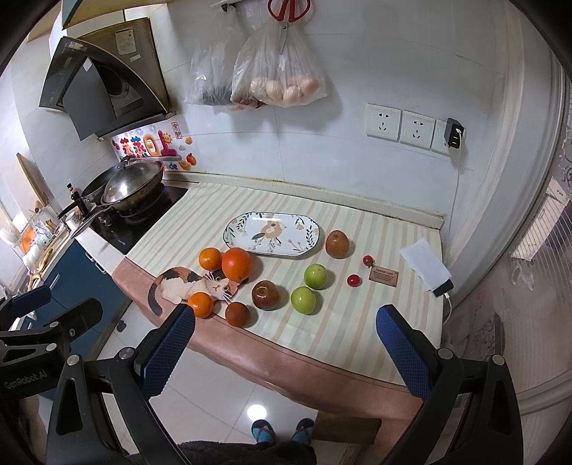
**Question:** If a hook dragged the small card located at (378, 275) horizontally until it reached the nearer side edge of the picture, would it move right or left?
**Answer:** right

**Question:** Is the claim 'the small card located at (378, 275) is not on the left side of the photo' correct?
**Answer:** yes

